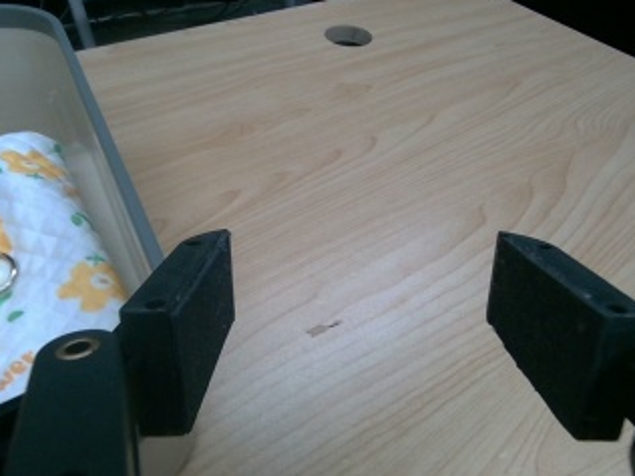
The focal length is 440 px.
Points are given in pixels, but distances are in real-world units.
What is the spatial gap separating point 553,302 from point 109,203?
24.0 cm

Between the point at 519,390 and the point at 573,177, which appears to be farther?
the point at 573,177

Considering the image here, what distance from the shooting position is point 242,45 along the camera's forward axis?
16.49 inches

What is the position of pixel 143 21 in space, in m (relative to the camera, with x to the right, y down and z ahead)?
(-0.726, -0.907, 1.814)

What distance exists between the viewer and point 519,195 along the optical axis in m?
0.302

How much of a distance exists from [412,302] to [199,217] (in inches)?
5.39

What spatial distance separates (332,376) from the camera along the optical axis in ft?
0.685

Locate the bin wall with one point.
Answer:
(109, 187)

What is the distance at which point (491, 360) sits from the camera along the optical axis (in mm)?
220

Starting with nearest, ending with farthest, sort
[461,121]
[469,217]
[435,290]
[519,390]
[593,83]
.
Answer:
[519,390] → [435,290] → [469,217] → [461,121] → [593,83]

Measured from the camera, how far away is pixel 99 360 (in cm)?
6.2

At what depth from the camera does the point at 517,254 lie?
87 millimetres

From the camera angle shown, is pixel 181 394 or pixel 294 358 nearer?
pixel 181 394

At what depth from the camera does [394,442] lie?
0.627 ft

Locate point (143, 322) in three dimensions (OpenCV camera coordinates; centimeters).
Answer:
(-2.7, 1.3, 6.7)

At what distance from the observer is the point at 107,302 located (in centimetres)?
19.1

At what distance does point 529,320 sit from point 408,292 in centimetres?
16.1

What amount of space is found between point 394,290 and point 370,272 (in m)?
0.017
